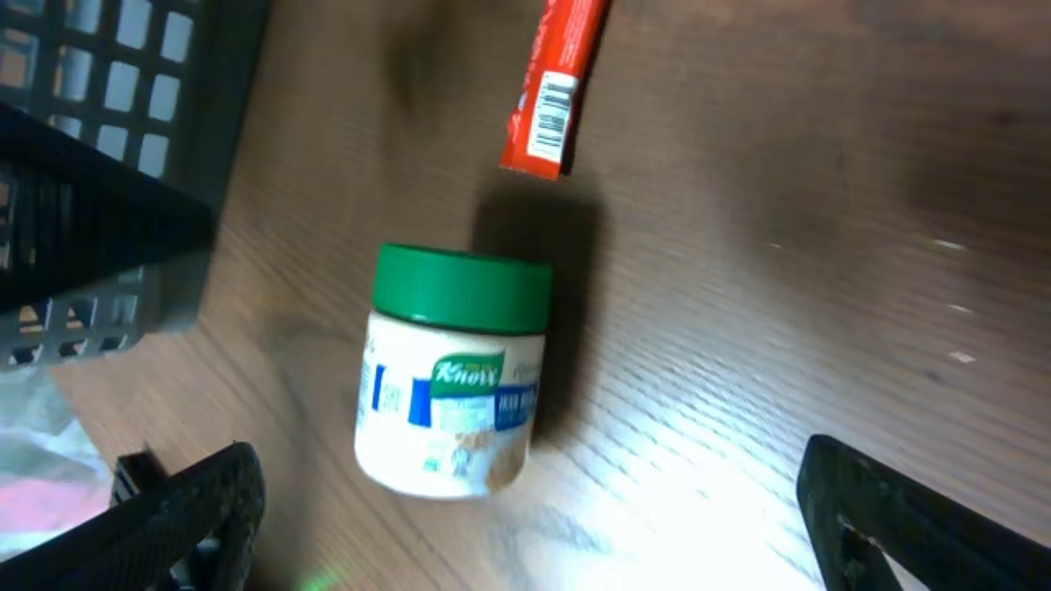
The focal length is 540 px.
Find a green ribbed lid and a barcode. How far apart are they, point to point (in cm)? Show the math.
Green ribbed lid: pixel (457, 289), depth ~ 17.2 cm
Barcode: pixel (552, 109), depth ~ 20.9 cm
Gap across the image ~ 7.8 cm
Depth gap = 20.9 - 17.2 = 3.7 cm
Total distance = sqrt(gap across the image**2 + depth gap**2) = sqrt(7.8**2 + 3.7**2) = 8.6 cm
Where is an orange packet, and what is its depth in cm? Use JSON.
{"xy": [564, 43], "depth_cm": 20.6}
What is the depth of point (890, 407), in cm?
15.4
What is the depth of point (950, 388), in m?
0.146
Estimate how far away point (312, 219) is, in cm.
31.7
